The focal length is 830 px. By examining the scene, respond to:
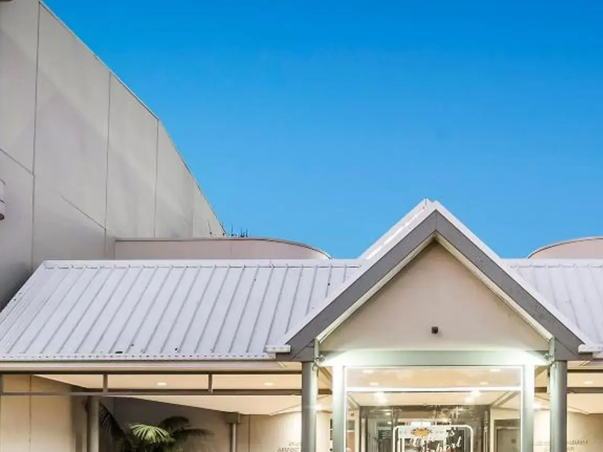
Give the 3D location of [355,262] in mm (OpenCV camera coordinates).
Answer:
(1215, 815, 17981)

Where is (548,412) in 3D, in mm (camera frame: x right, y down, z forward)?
(4949, 3732, 15792)

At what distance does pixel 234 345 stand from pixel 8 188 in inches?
216

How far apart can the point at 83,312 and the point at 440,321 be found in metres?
6.86

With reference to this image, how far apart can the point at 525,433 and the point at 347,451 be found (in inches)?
236

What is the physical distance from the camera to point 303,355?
1293 cm

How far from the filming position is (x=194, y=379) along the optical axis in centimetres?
1654

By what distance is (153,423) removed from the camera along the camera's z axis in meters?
20.5

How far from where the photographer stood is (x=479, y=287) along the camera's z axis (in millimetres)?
13206

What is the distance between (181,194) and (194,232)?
3082 millimetres

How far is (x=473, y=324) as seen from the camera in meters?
13.1

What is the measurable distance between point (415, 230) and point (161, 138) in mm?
15633

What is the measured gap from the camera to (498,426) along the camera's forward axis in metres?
19.0

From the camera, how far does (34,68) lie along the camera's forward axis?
17.9 metres

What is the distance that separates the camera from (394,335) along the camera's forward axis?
13.3 m

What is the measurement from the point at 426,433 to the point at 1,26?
37.1 ft

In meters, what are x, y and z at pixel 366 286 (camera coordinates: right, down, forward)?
(1.05, 0.97, 12.91)

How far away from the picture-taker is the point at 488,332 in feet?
43.1
